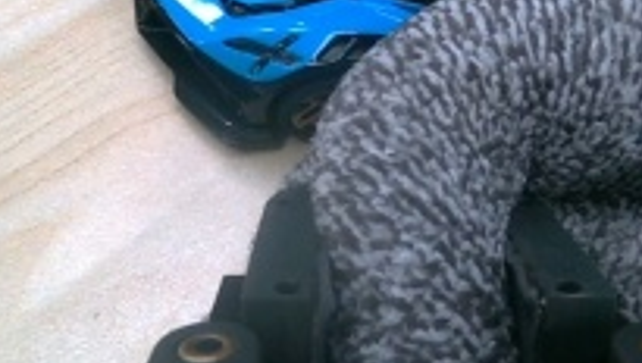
Input: Find the distance between the surface at column 524, row 23 and the surface at column 255, row 23. Report lengths in cm. No need to be exact. Format: JSON
Output: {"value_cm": 5}
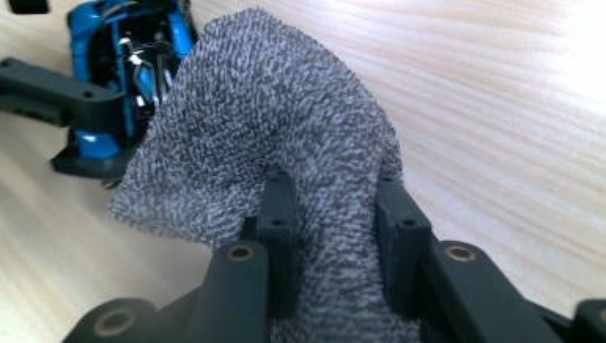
Input: Find the distance between the surface at column 25, row 285 and the surface at column 523, row 57. Report lengths in cm. No need to be exact. Format: JSON
Output: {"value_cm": 25}
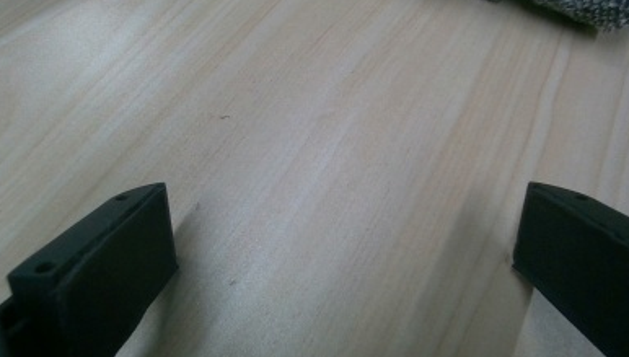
Input: Find the distance between the surface at column 421, row 123 and the surface at column 153, row 201. Report lengths in cm. No need to be exact. Format: JSON
Output: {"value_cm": 9}
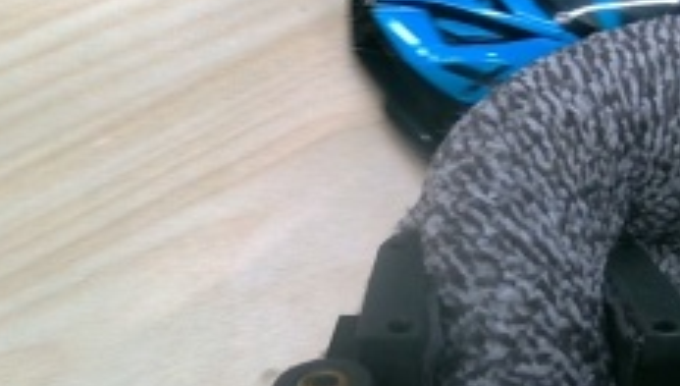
Input: Find the distance between the surface at column 331, row 325 and the surface at column 92, row 63. Report lengths in cm. No need to be exact. Format: JSON
Output: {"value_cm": 7}
